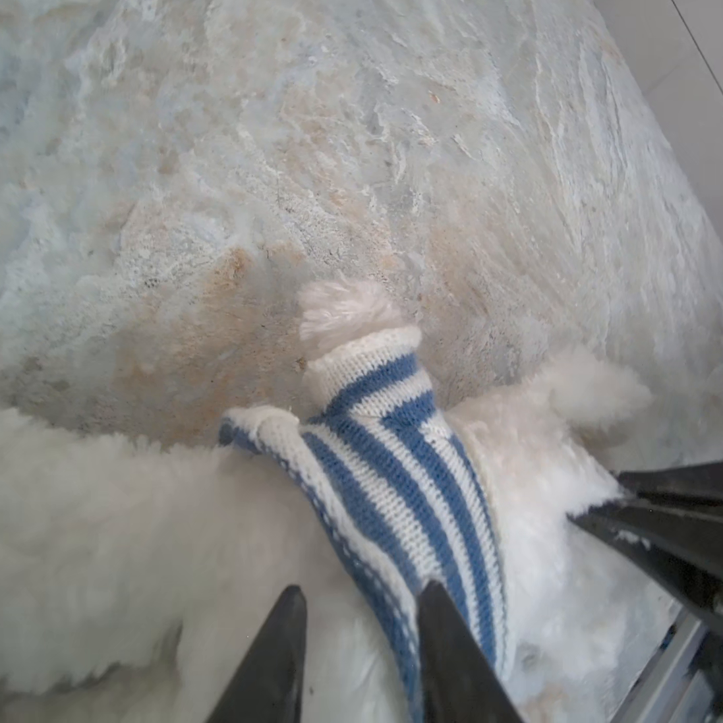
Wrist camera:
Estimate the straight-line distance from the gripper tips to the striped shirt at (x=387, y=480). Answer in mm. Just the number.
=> 46
